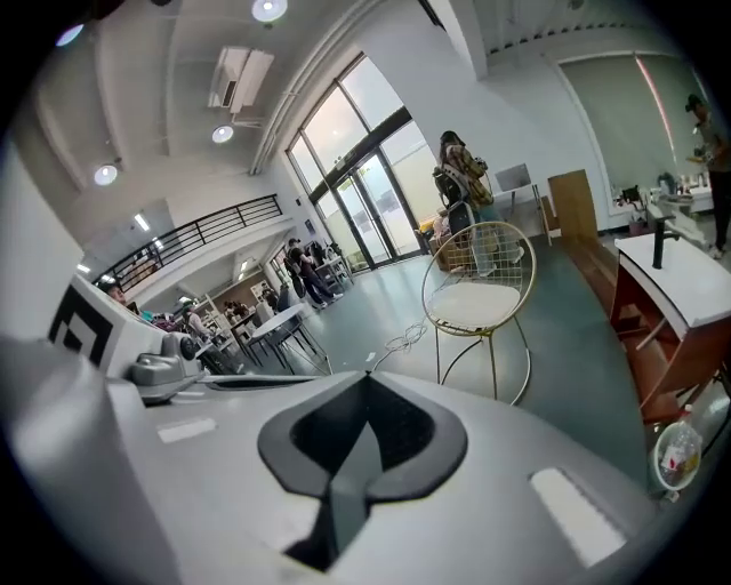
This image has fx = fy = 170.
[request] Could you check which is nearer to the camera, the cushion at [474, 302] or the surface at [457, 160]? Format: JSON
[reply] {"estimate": "cushion at [474, 302]"}
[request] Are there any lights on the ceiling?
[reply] Yes, several.
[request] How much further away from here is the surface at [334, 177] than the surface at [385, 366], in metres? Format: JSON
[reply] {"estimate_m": 2.41}
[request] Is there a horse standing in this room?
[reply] No, there isn't.
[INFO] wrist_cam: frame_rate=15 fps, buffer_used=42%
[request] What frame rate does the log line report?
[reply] 15 fps
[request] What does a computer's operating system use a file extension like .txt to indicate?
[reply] The type of file.
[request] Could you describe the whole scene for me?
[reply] This is a wide, fisheye view of a bright, high-ceilinged room with white walls, a greenish floor and tall glass doors. A gold wire chair with a pale seat stands near the middle, and several people are around the room near tables. A raised level with a black railing is on the left, and part of a grey device with a dark opening fills the foreground.
